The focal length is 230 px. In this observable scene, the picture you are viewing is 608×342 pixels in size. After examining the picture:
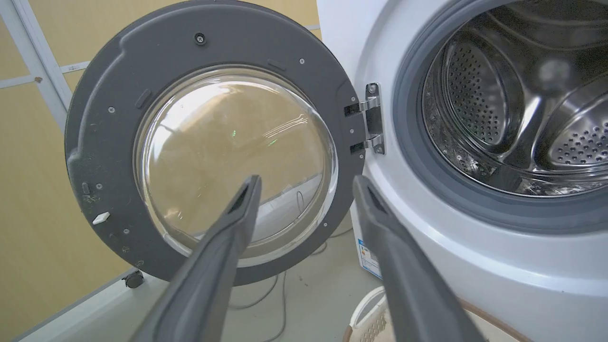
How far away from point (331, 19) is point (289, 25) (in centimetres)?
13.9

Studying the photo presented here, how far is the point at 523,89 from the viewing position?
54.1cm

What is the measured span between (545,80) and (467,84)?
17.1 cm

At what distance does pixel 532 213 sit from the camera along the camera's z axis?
31.8 centimetres

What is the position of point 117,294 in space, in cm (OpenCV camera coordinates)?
(-69.4, 46.6, 84.2)

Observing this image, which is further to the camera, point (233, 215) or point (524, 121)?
point (524, 121)

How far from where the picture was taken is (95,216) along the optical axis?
32.0 cm

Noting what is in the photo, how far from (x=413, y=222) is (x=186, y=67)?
48.2cm

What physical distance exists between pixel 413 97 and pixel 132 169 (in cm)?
45.4

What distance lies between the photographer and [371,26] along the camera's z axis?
1.224ft

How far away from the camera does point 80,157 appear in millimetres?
295

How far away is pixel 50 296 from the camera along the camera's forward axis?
700mm

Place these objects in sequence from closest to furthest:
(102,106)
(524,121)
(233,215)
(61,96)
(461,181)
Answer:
(233,215) < (102,106) < (461,181) < (524,121) < (61,96)

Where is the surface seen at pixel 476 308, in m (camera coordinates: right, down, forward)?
(0.317, 0.251, 0.408)

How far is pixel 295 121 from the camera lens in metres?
0.362

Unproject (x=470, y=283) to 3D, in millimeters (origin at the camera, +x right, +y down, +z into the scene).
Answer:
(307, 208, 412)

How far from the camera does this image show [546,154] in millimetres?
555

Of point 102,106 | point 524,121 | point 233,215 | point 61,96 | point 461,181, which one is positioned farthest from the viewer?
point 61,96

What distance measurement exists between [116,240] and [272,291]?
522mm

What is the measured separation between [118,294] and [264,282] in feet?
1.886

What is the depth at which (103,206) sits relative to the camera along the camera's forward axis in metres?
0.320

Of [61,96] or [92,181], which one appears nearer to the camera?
[92,181]

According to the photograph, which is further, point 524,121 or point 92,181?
point 524,121
